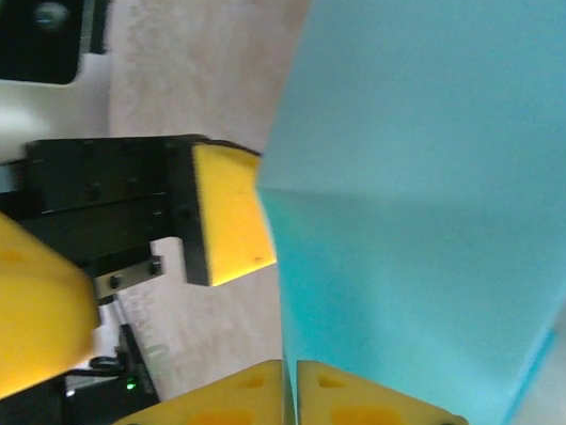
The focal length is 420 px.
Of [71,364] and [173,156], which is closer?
[71,364]

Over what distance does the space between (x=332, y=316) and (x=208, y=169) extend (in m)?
0.07

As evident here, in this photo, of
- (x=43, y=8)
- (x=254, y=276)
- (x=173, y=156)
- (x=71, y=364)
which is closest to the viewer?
(x=71, y=364)

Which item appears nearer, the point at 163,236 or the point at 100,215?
the point at 100,215

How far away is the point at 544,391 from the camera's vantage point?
0.330 feet

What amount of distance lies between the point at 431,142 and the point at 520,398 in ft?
0.24

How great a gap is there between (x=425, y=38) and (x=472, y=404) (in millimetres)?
107

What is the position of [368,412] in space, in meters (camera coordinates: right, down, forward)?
(0.014, 0.034, 0.069)

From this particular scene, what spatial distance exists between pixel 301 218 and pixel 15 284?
10.2cm

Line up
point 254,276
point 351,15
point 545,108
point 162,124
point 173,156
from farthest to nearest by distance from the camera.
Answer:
point 162,124 > point 254,276 > point 173,156 > point 351,15 > point 545,108

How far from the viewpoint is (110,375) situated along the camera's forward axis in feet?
1.42

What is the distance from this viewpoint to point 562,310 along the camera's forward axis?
97 millimetres

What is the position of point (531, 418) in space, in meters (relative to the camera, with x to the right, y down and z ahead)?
(0.063, 0.052, 0.103)

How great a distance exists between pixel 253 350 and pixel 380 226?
129 millimetres

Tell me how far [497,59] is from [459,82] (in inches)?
0.44

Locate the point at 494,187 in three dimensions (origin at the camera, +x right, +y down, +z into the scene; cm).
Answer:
(5.5, -0.7, 10.9)

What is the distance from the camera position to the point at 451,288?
11.8 cm

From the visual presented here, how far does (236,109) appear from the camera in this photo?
0.785 feet

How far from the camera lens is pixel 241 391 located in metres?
0.07

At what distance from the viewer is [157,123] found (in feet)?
1.22

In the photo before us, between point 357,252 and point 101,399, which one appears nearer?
point 357,252

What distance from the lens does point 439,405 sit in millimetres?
121

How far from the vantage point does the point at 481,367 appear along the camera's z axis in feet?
0.37
